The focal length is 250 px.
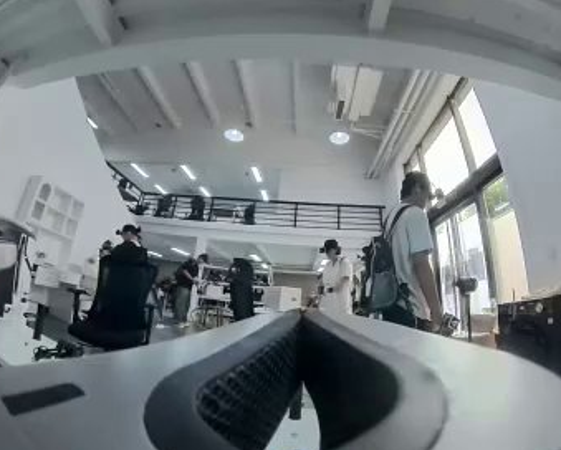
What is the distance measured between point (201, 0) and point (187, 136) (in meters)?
6.988

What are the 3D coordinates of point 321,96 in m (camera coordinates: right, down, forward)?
(1.093, -3.440, 6.124)

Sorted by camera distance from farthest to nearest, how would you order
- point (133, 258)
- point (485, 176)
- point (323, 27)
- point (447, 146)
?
point (447, 146) → point (485, 176) → point (133, 258) → point (323, 27)

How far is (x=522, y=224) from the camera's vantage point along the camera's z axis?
2126 millimetres

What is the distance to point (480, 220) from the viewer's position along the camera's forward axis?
324.2 centimetres

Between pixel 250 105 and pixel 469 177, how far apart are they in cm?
577.6

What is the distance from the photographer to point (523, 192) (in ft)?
6.822

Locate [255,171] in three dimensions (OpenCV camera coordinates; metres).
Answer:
(-0.792, -1.669, 7.732)

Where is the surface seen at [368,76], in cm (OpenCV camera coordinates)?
(183.3, -309.0, 450.0)

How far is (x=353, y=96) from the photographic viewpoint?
5071 millimetres

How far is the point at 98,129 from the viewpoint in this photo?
7.772 meters

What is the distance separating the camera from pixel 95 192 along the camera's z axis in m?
4.096

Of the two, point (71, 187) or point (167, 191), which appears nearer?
point (71, 187)

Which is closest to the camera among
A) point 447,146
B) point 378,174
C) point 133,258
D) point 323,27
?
point 323,27

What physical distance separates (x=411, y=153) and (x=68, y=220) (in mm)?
7508

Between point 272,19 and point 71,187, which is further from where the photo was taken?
point 71,187

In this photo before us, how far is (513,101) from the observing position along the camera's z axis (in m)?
2.029

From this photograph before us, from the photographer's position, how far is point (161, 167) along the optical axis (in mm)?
7764

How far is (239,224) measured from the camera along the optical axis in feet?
23.415

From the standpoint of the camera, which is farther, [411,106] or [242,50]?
[411,106]

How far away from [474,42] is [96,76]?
8.312 metres

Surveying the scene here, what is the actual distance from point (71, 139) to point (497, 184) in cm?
662.5

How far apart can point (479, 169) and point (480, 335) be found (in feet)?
8.076
